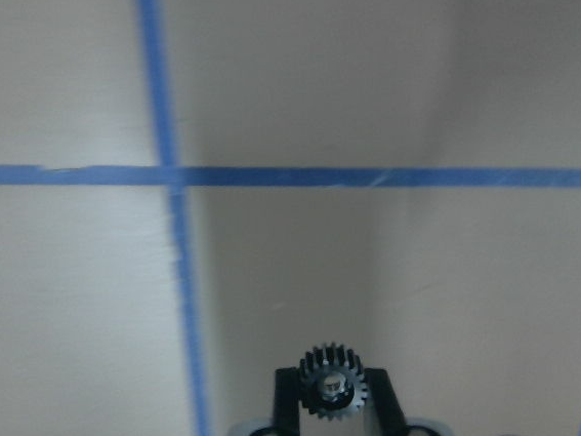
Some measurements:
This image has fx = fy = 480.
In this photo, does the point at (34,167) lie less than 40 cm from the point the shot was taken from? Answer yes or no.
Yes
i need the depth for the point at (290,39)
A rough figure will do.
21 cm
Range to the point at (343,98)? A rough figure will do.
22 cm
